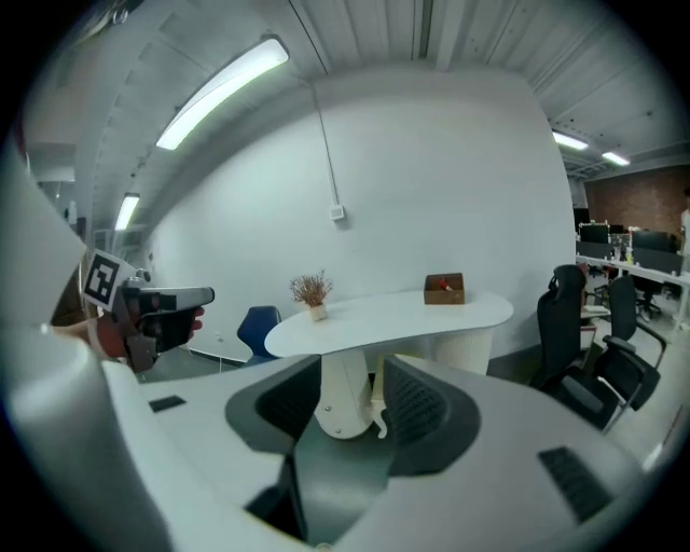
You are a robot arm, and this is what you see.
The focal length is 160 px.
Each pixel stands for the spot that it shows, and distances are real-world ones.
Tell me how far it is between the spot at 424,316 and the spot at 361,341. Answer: ~30.3 centimetres
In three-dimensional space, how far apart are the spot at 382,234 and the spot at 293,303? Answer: ~86.2 centimetres
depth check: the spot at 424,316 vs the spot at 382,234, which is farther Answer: The spot at 382,234
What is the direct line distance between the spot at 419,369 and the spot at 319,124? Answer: ~147.3 centimetres
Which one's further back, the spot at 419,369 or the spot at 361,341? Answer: The spot at 361,341
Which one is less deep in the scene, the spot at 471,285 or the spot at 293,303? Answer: The spot at 471,285
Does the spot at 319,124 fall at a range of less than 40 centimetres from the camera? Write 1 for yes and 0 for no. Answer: 0
